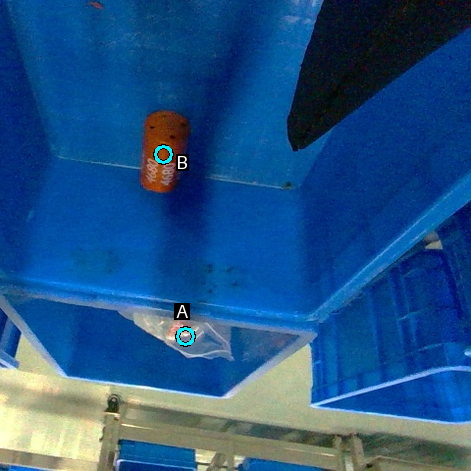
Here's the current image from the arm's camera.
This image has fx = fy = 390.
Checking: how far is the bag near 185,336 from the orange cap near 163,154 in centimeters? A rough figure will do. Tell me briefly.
Roughly 35 centimetres.
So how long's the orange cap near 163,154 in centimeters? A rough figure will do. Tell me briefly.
9 centimetres, roughly.
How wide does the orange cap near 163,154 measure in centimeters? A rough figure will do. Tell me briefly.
Close to 4 centimetres.
